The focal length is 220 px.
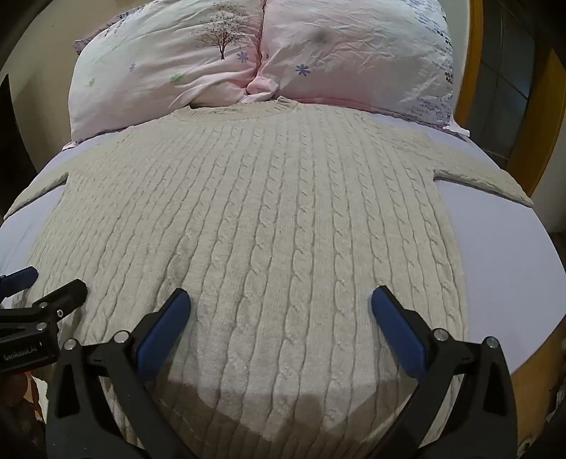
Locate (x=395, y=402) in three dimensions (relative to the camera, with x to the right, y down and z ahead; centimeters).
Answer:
(6.9, 10.1, 8.5)

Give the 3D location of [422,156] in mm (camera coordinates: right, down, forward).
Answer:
(196, -103, 238)

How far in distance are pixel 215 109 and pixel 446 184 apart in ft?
1.155

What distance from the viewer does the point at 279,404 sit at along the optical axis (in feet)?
0.306

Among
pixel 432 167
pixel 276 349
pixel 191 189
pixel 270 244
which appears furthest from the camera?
pixel 432 167

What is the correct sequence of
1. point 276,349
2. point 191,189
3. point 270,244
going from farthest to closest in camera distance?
point 191,189
point 270,244
point 276,349

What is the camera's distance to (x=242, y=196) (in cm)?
18.9

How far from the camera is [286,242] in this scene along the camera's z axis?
0.160 meters

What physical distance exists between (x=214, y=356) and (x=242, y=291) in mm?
46

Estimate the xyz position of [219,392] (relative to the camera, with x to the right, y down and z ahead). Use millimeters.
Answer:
(-34, 91, 96)

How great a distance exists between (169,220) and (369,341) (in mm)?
177

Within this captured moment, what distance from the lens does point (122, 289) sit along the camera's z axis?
12.8cm

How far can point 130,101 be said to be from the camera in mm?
282

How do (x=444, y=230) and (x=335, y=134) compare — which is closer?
(x=444, y=230)

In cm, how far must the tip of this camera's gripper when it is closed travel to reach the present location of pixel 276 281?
1.3

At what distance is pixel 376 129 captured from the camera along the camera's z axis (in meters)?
0.280

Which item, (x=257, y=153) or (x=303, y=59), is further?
(x=303, y=59)

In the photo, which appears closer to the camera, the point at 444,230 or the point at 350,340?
the point at 350,340

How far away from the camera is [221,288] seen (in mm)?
137

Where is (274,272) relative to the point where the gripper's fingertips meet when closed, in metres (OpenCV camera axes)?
(-0.004, -0.010, 0.016)

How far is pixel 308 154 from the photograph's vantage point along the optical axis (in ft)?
0.748

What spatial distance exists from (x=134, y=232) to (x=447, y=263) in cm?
27.2

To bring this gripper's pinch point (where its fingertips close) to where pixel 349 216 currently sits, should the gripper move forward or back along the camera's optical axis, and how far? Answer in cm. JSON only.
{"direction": "forward", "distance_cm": 4.6}

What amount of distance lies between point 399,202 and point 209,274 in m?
0.181

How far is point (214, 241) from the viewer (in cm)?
16.0

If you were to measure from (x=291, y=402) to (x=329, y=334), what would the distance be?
0.155ft

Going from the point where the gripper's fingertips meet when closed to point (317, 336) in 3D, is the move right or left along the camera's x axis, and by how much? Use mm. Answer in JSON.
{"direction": "right", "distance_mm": 22}
